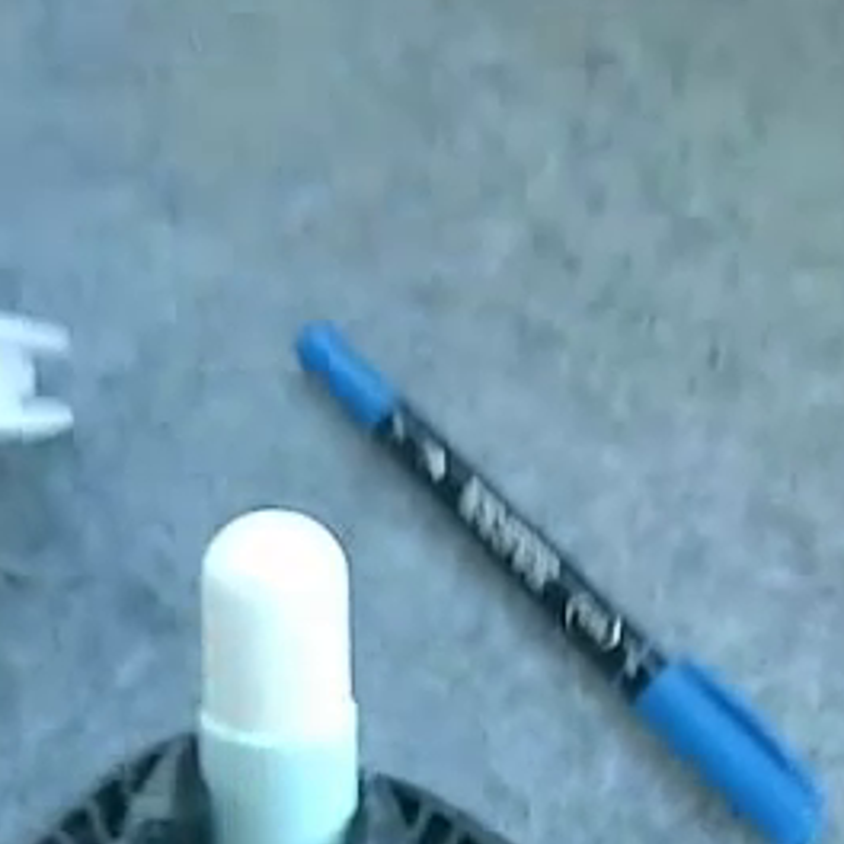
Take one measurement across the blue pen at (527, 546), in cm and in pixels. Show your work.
Actual size ~ 14.2 cm
Opposite edges: (308, 327), (817, 836)
Apparent size = sqrt((817 - 308)**2 + (836 - 327)**2) = 720 px
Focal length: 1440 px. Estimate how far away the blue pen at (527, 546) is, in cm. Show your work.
Depth = focal length * actual size / apparent size = 1440 * 14.2 / 720 = 28.4 cm
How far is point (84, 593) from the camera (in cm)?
29.1
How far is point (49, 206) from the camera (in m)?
0.32
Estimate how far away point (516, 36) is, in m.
0.33
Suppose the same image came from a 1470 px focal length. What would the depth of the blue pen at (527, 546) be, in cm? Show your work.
Depth = focal length * actual size / apparent size = 1470 * 14.2 / 720 = 29.0 cm
